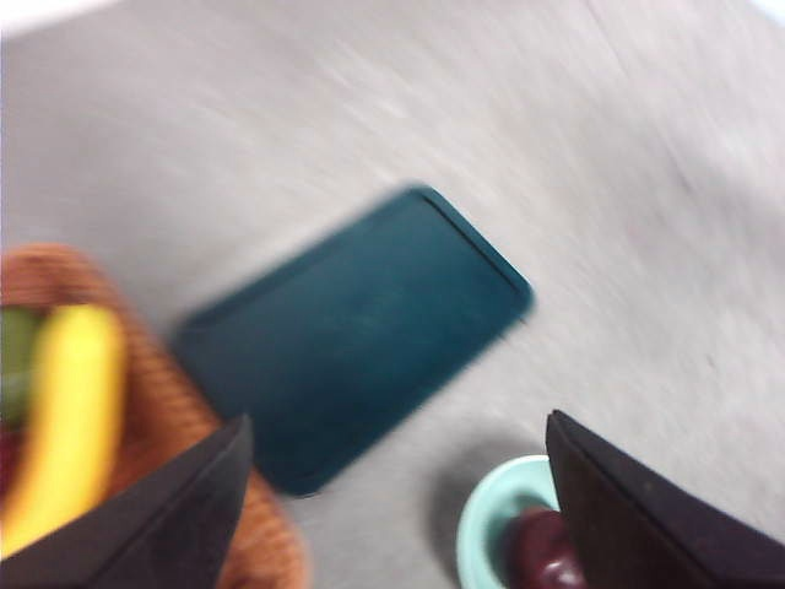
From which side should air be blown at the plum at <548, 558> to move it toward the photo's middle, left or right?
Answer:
right
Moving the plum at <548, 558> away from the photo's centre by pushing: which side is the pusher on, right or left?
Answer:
left
